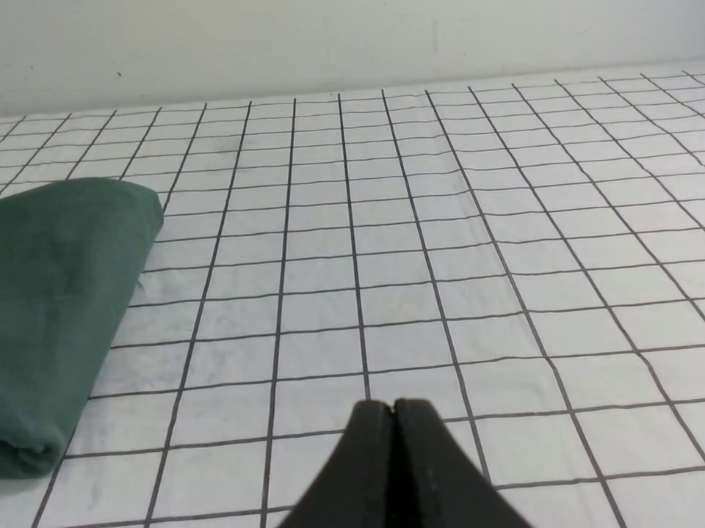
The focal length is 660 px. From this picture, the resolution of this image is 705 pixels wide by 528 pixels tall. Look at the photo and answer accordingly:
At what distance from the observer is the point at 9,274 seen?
37.9cm

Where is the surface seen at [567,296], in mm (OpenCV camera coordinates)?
(127, 19, 391)

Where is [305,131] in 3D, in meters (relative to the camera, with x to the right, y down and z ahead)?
(-0.045, -0.127, 0.643)

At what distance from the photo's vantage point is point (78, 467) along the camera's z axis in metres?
0.308

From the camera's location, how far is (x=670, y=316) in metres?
0.368

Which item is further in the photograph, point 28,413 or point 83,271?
point 83,271

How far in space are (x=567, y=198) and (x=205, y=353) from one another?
29.0cm

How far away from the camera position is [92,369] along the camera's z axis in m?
0.337

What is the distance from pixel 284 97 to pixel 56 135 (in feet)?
0.764

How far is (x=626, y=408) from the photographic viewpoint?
313 millimetres

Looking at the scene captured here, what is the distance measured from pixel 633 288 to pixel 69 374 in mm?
312

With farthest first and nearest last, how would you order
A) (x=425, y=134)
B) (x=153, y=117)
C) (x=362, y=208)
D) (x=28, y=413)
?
(x=153, y=117)
(x=425, y=134)
(x=362, y=208)
(x=28, y=413)

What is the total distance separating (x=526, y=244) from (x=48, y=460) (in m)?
0.307

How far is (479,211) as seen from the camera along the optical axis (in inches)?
19.20

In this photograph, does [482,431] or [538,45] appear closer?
[482,431]

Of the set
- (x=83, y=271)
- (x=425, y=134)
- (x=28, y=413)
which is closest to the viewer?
(x=28, y=413)

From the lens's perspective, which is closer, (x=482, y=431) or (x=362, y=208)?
(x=482, y=431)

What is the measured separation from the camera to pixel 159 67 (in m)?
0.725

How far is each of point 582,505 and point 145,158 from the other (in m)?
0.484

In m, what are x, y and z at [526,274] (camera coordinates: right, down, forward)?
(0.109, 0.007, 0.413)

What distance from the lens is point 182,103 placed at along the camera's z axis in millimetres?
732

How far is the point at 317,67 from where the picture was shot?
73.5 cm

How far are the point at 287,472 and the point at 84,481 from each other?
0.298ft
